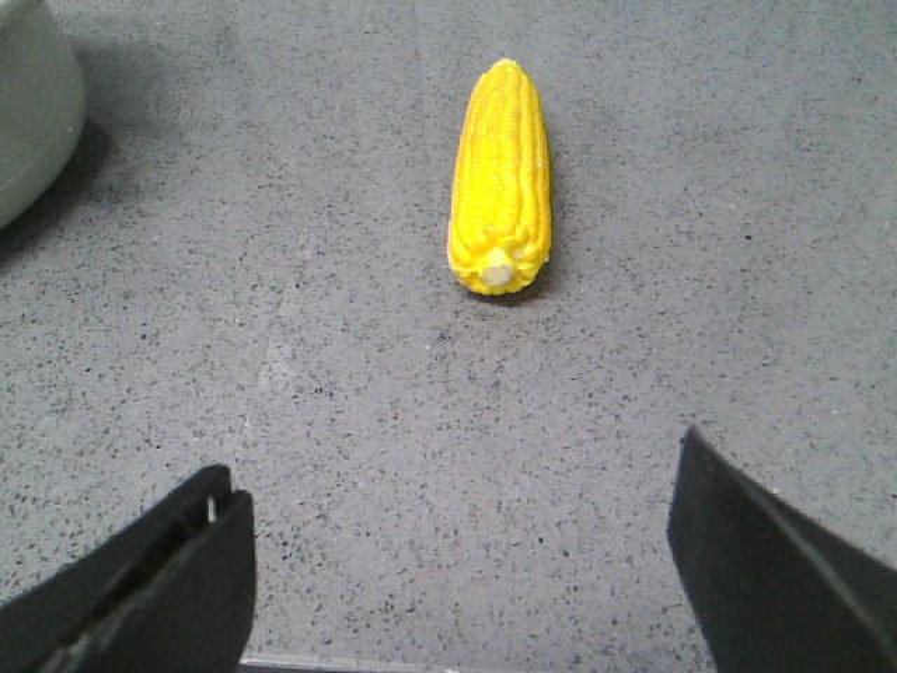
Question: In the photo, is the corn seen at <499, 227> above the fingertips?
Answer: Yes.

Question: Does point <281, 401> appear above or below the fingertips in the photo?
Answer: In the photo, point <281, 401> is above the fingertips.

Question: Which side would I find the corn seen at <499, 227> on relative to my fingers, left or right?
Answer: I'd say right.

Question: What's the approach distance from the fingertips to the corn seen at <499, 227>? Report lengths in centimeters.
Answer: 20.6 cm along the approach axis.

